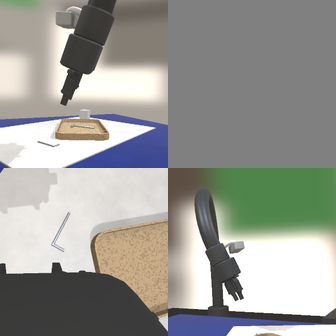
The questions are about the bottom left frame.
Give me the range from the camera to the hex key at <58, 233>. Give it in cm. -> 24.9
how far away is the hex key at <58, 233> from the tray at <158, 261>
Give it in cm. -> 16.6
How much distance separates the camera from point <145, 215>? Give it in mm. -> 303
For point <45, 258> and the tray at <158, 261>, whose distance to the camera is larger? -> tray at <158, 261>
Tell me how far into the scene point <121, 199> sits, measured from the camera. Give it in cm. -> 29.1
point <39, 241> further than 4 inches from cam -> yep
